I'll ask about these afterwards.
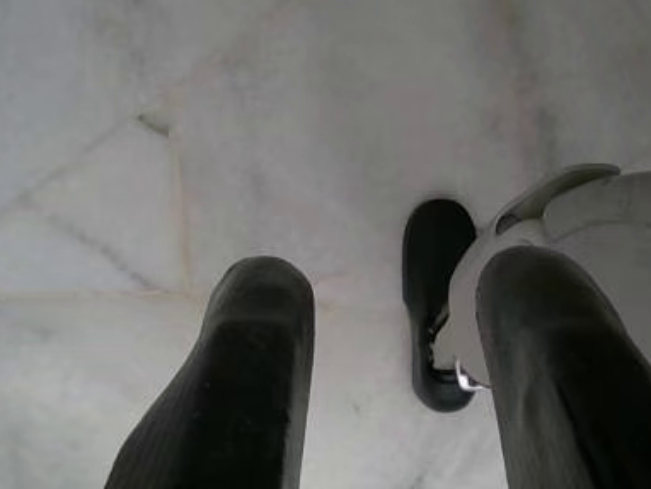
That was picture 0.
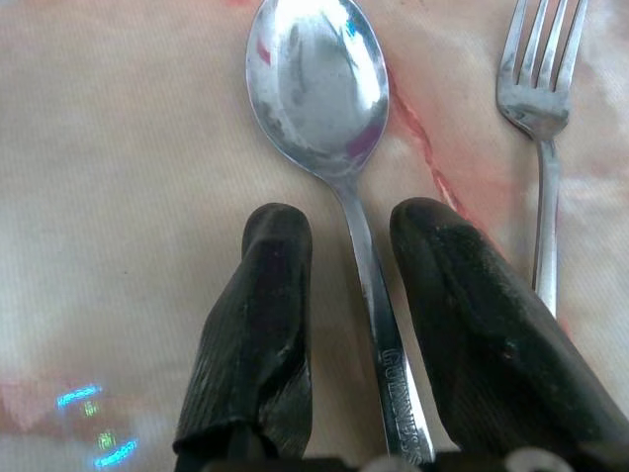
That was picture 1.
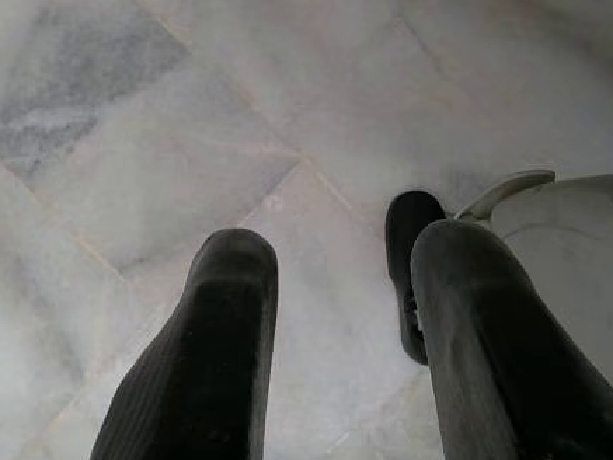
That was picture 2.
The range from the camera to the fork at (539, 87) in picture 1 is 12.7 cm.
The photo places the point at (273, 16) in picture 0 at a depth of 63.0 cm.
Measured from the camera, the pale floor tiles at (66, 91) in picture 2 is 64.0 cm away.
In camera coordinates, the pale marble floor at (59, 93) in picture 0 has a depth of 64.5 cm.
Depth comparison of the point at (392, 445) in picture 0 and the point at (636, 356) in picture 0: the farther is the point at (392, 445) in picture 0.
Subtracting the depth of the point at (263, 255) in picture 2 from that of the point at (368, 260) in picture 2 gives 54.3 cm.
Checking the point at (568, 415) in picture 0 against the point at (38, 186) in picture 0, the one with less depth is the point at (568, 415) in picture 0.
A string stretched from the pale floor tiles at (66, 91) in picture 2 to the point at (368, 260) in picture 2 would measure 38.8 cm.
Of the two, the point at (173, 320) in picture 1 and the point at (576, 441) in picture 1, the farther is the point at (173, 320) in picture 1.
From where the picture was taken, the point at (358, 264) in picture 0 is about 64.3 cm away.
